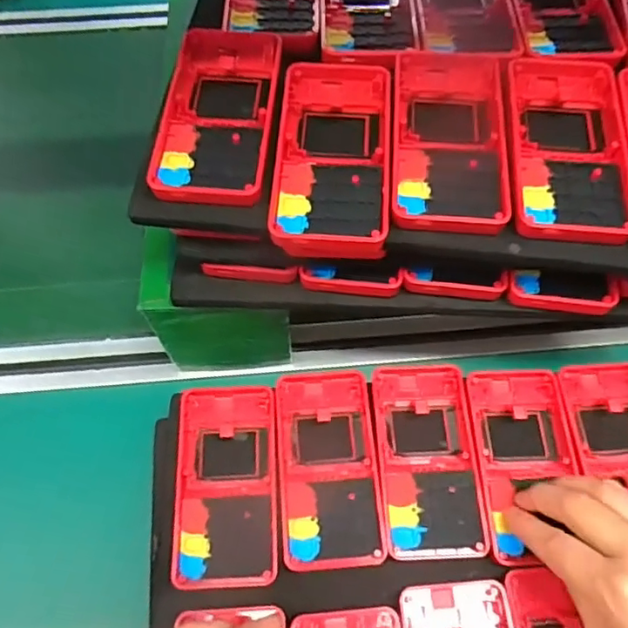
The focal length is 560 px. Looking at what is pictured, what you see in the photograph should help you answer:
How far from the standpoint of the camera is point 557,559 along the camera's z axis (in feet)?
0.96

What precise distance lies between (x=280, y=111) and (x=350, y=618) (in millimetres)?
294

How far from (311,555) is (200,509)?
7.3 centimetres

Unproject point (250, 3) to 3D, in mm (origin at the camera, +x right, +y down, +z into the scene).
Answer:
(-43, -211, 381)

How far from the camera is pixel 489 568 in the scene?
337mm

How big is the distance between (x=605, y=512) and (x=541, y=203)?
165 millimetres

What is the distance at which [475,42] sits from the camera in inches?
14.26

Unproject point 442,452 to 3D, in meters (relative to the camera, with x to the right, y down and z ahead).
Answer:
(0.085, 0.091, 0.369)

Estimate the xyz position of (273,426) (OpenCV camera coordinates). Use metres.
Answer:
(-0.027, 0.073, 0.365)

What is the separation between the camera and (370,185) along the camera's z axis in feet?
0.99

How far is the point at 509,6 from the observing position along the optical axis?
372 mm

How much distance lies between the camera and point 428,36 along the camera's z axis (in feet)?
1.20

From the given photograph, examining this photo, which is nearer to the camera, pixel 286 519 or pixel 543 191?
pixel 543 191

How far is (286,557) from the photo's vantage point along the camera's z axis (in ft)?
1.08

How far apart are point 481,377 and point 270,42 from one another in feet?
0.85

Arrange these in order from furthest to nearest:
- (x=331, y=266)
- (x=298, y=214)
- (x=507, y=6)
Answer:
(x=507, y=6), (x=331, y=266), (x=298, y=214)

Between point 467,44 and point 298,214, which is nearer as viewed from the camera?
point 298,214

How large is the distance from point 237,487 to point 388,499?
9.5cm

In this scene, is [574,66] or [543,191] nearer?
[543,191]

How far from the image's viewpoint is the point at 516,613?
1.045ft

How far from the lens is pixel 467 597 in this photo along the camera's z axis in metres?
0.33

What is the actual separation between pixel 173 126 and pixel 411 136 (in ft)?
0.45

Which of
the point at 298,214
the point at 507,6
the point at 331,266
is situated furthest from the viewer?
the point at 507,6
